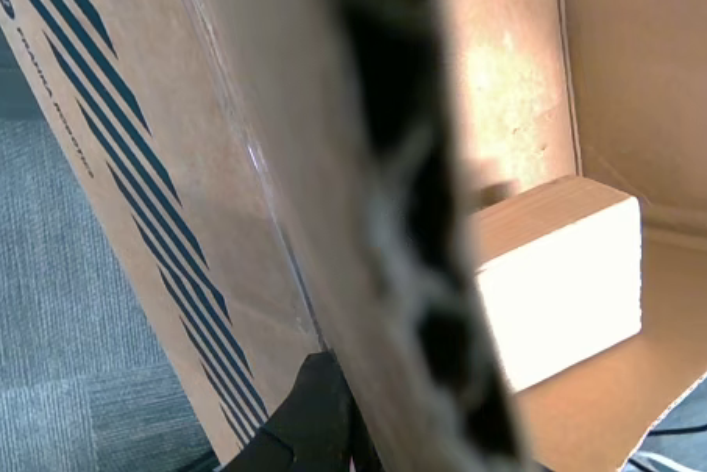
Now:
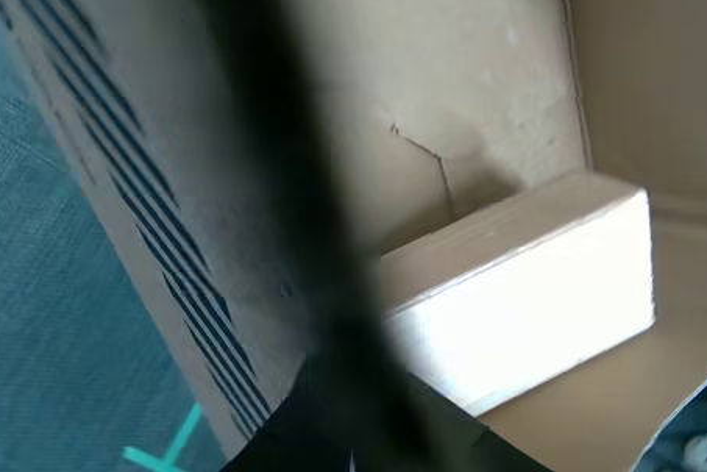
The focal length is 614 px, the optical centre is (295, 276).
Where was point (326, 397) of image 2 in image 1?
on the gripper
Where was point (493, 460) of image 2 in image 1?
on the gripper
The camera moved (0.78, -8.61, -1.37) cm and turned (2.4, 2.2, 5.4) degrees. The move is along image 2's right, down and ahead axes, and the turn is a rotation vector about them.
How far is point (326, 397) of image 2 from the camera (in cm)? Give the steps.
Match in image 1: it moves with the camera, so can't triangulate
Depth by eye ~ 8.3 cm
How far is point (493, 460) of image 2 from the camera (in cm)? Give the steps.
Match in image 1: it moves with the camera, so can't triangulate
Depth by eye ~ 6.5 cm
